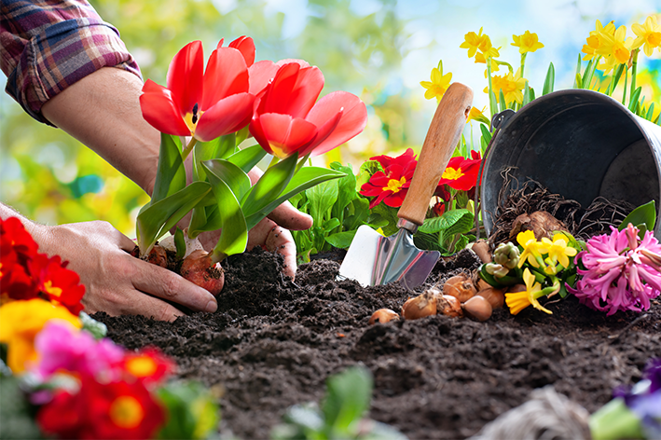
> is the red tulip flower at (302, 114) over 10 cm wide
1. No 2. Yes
1.
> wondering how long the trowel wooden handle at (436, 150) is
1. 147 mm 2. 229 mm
1.
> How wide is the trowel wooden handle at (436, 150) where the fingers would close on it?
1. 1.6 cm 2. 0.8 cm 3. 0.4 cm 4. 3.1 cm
4.
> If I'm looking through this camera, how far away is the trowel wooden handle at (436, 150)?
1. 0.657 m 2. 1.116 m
1.
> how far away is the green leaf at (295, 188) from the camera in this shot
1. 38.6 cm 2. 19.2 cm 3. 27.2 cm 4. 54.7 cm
4.
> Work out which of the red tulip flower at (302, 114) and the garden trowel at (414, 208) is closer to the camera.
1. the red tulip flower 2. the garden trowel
1.
